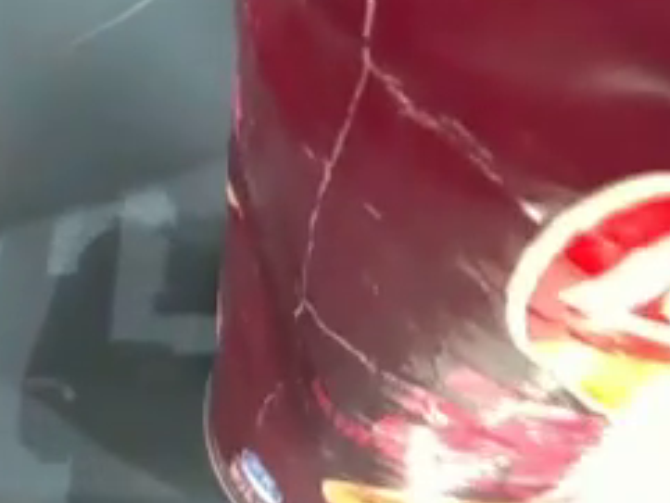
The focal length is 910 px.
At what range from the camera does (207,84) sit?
0.804ft

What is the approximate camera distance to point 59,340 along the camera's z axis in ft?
0.701

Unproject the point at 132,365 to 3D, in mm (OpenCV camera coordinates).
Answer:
(-48, 27, 214)

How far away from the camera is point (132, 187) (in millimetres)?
230

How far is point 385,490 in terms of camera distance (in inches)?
4.20

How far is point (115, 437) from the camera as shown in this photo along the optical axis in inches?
8.17

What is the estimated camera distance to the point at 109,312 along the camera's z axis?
0.218 metres

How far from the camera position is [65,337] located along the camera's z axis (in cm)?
21.4

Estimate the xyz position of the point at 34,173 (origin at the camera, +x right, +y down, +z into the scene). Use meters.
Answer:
(-0.078, -0.020, 0.229)

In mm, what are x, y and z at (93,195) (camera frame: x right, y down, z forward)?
(-62, -14, 229)

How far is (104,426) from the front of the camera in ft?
0.682

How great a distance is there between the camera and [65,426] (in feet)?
0.677
